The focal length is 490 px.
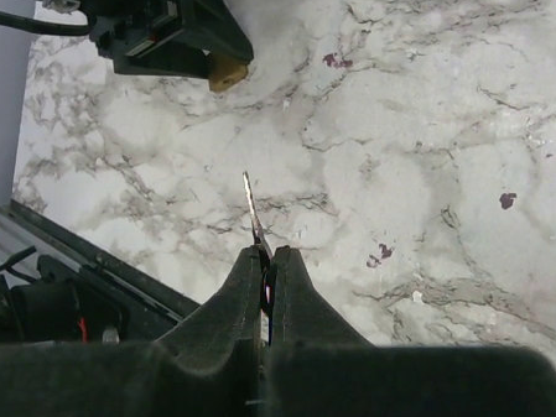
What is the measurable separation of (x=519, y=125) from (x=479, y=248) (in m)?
0.07

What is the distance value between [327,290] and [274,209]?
7.3 centimetres

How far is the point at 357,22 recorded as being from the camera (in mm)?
316

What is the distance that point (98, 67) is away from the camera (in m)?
0.54

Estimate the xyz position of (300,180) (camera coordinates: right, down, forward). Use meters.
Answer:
(0.016, -0.020, 0.346)

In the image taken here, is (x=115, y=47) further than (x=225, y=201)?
No

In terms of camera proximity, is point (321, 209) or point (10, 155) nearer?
point (321, 209)

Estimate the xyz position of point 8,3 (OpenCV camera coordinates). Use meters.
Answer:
(-0.377, -0.287, 0.678)

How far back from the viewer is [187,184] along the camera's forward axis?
430mm

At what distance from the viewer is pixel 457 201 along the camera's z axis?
270 mm

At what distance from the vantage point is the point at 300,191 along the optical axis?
1.135 ft

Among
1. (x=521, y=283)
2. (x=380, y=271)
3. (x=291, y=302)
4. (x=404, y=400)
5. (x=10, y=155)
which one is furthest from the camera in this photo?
(x=10, y=155)

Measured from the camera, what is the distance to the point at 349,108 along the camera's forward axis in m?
0.32

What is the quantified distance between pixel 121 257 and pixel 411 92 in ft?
1.11

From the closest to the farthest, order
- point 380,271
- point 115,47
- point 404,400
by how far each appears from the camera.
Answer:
point 404,400 → point 380,271 → point 115,47

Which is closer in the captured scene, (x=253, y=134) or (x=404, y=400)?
(x=404, y=400)

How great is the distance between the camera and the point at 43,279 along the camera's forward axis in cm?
59.1

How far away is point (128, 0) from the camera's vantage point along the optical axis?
0.31 meters

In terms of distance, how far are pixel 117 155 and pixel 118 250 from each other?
0.10 meters

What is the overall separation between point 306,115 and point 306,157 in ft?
0.10

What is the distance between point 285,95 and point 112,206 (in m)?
0.25

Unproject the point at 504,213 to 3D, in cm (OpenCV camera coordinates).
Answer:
(12.0, 0.3, 25.3)

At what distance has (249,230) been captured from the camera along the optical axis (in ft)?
1.24
